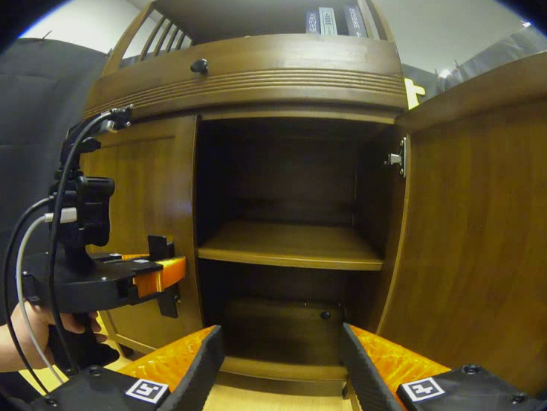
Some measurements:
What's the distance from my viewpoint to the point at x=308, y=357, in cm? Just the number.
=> 41.6
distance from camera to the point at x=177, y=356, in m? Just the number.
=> 0.093
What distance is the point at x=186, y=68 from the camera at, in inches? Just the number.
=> 11.7
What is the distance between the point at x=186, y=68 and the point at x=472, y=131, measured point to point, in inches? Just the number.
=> 14.9
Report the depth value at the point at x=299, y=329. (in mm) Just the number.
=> 530
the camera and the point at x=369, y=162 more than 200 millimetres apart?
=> yes
